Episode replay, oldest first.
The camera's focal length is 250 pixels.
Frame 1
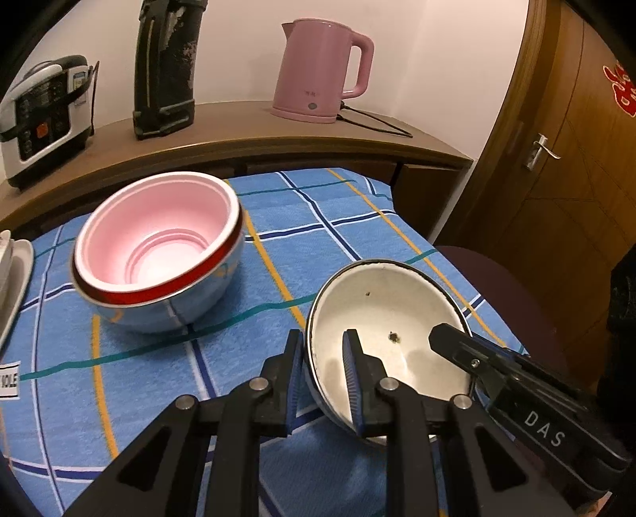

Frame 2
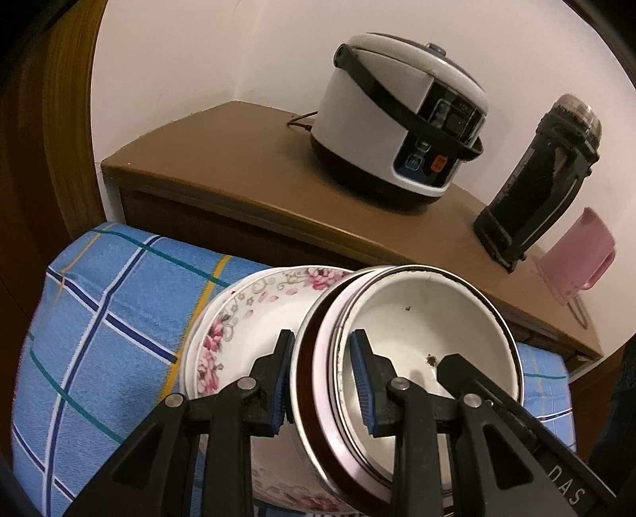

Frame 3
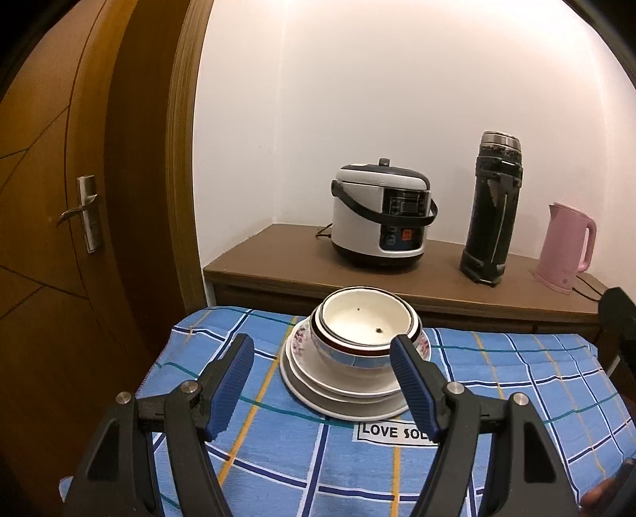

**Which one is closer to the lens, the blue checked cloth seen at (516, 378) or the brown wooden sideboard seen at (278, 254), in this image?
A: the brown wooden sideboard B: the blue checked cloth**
B: the blue checked cloth

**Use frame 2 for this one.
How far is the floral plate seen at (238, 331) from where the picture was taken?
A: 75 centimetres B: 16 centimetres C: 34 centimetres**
B: 16 centimetres

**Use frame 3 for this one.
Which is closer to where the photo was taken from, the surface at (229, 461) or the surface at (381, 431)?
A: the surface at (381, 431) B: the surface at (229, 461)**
B: the surface at (229, 461)

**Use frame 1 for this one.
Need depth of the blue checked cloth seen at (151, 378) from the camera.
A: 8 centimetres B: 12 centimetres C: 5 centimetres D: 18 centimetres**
B: 12 centimetres

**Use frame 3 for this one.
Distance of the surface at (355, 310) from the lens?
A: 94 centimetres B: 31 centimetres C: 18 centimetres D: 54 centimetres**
B: 31 centimetres

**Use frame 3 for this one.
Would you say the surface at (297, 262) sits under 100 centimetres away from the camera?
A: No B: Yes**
B: Yes

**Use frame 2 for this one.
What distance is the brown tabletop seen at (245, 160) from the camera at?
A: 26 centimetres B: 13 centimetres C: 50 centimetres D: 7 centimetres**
A: 26 centimetres

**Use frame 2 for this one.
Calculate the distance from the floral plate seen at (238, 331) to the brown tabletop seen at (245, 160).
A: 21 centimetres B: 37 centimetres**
A: 21 centimetres

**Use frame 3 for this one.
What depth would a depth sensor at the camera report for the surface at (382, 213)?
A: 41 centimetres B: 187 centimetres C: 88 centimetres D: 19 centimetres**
A: 41 centimetres

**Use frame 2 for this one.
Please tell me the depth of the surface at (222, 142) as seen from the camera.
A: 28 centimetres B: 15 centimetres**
A: 28 centimetres

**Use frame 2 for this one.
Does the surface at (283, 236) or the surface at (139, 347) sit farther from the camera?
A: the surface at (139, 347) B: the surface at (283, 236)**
B: the surface at (283, 236)

